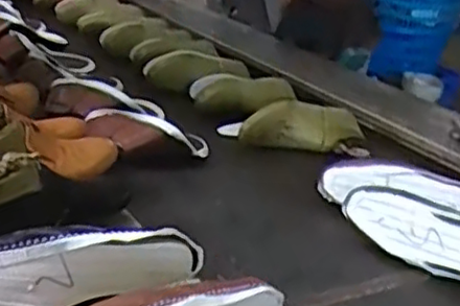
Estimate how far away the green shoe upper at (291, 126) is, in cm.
132.2
